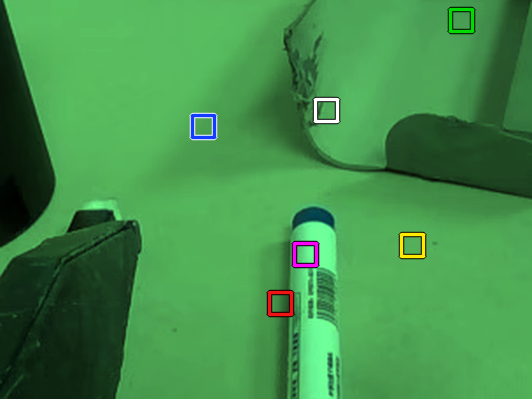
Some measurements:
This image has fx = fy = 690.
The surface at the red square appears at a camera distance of 19.4 cm.
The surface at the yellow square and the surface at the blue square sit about 9.1 cm from each other.
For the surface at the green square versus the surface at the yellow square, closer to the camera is the surface at the yellow square.
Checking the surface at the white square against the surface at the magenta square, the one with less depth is the surface at the magenta square.
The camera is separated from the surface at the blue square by 25.3 cm.
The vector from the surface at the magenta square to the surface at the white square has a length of 6.8 cm.
